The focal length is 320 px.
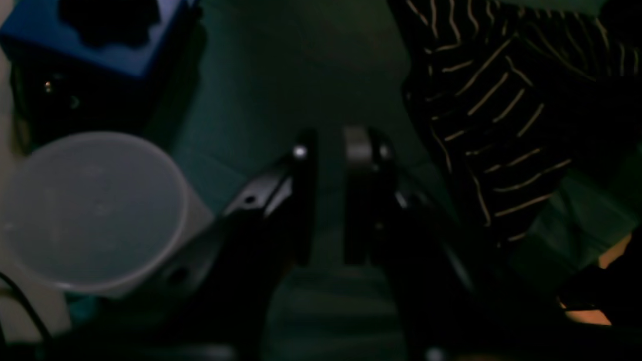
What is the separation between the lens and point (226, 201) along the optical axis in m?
0.267

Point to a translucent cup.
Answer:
(92, 211)

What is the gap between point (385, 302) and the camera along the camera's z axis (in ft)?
0.905

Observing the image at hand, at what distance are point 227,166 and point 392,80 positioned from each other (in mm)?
197

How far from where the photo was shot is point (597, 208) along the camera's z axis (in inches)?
14.67

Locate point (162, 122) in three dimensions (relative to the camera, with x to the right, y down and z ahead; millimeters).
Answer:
(-130, -48, 271)

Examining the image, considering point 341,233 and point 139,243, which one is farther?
point 341,233

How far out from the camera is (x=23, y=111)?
0.795ft

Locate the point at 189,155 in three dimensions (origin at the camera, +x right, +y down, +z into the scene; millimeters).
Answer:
(-108, -20, 269)

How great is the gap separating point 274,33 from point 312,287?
24.7 centimetres

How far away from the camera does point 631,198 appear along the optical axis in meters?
0.395

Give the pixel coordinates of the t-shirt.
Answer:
(486, 98)

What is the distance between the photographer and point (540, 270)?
0.327m

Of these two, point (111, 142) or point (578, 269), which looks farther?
point (578, 269)

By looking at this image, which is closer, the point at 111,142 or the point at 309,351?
the point at 111,142

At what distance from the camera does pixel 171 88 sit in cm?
28.0

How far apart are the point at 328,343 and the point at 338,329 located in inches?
0.53

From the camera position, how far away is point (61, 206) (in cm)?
11.7

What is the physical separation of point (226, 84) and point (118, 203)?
200 mm
